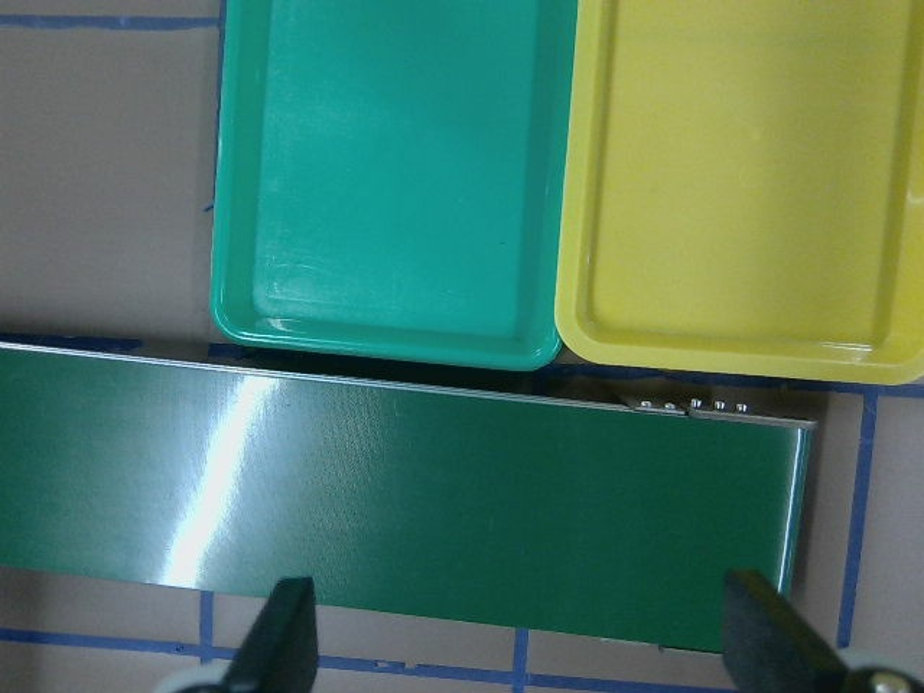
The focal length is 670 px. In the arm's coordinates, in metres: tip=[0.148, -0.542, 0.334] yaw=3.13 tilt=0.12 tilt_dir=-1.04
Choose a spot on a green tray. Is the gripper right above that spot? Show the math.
Green tray: at (393, 136)
Spot straight below the gripper: (511, 432)
Offset right in the image ≈ -0.080 m
Offset up in the image ≈ 0.206 m
Image right, in the arm's axes = (cos(yaw), sin(yaw)) = (cos(3.13), sin(3.13)) = (-1.000, 0.012)
Image up, in the arm's axes = (-sin(yaw), cos(yaw)) = (-0.012, -1.000)
Move = offset right × image right + offset up × image up = -0.080 × (-1.000, 0.012) + 0.206 × (-0.012, -1.000) = (0.078, -0.207) m
Target = tip + move = (0.148, -0.542) + (0.078, -0.207) = (0.226, -0.749) m
Length of the move = √(0.078² + (-0.207)²) = 0.221 m
Lined up (within 0.02 m)? 0.221 ≥ 0.02, so no
